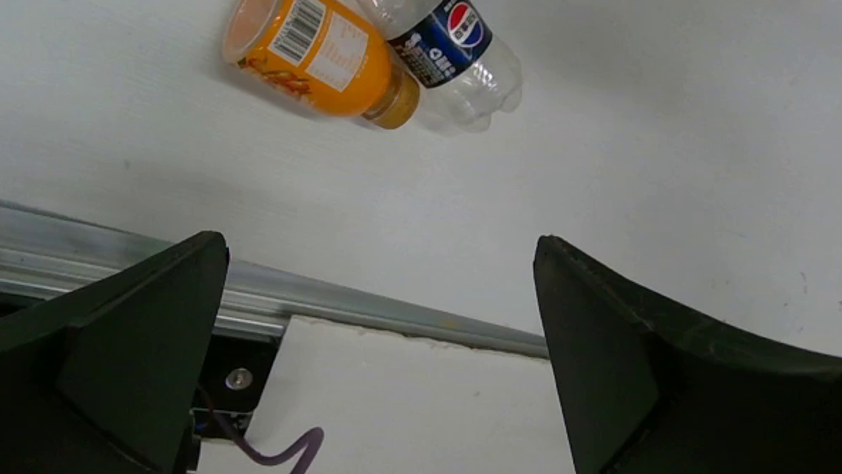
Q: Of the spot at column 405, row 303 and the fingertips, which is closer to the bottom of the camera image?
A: the spot at column 405, row 303
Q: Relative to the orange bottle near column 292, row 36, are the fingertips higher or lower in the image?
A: lower
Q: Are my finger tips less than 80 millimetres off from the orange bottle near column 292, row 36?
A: no
